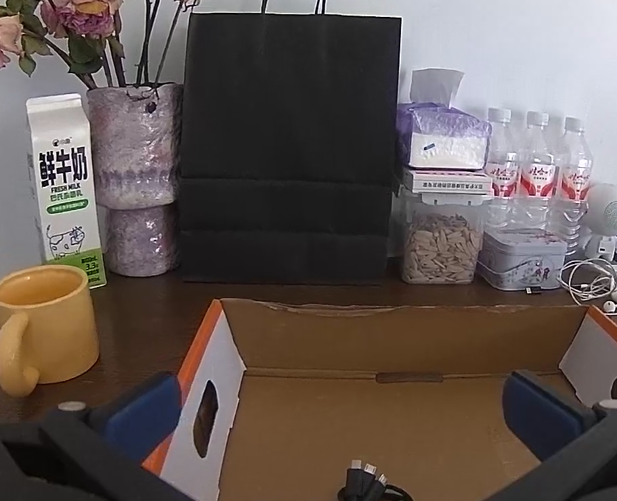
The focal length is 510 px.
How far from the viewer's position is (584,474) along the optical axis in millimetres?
65

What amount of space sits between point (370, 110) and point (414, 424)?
1.166 ft

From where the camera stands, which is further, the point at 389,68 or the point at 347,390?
the point at 389,68

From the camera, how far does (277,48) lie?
55.5 cm

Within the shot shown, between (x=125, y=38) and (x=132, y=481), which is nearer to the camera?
(x=132, y=481)

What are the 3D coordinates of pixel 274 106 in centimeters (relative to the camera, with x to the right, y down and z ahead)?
(-4.0, -16.7, 57.1)

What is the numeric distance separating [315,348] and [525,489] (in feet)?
1.169

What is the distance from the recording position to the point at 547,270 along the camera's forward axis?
613 mm

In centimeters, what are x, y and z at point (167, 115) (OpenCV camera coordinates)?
(-17.0, -16.1, 57.6)

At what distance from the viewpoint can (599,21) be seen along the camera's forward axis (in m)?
0.626

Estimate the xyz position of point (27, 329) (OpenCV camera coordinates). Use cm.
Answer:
(-23.0, 6.4, 36.4)

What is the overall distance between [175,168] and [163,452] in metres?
0.430

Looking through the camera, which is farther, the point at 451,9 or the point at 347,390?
the point at 451,9

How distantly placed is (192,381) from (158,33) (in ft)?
1.632

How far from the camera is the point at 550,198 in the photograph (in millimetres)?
669

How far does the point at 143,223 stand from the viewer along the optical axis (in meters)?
0.612

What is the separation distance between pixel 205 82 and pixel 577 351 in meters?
0.487

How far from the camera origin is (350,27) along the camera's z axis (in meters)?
0.541

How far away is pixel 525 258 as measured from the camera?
23.80 inches

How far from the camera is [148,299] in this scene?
1.857ft

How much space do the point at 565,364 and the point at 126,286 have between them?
0.501m

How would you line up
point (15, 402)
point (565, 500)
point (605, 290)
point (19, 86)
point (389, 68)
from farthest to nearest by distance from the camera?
point (19, 86)
point (605, 290)
point (389, 68)
point (15, 402)
point (565, 500)

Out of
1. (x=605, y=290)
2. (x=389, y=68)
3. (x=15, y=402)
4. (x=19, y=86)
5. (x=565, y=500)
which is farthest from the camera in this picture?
(x=19, y=86)
